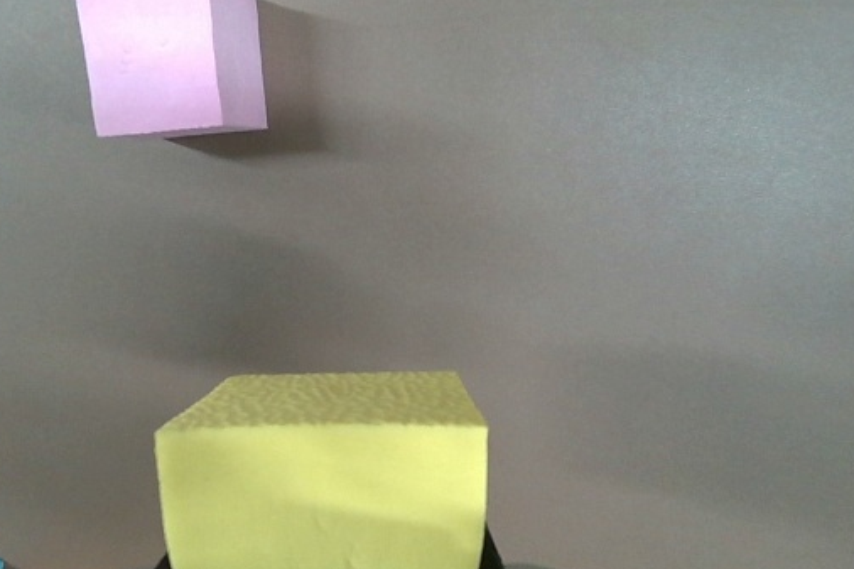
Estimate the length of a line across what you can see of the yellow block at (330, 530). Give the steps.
True span ~ 5.6 cm
Edge pixels: (164, 530), (483, 530)
Span in the image = 483 - 164 = 319 px
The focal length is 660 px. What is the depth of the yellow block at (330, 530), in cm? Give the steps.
Distance from the camera = focal length * true span / span in the image = 660 * 5.6 / 319 = 11.6 cm
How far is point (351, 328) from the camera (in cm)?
34.6
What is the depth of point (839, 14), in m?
0.278
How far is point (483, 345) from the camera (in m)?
0.336
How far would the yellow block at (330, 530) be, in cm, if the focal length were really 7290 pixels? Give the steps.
Distance from the camera = focal length * true span / span in the image = 7290 * 5.6 / 319 = 128.0 cm
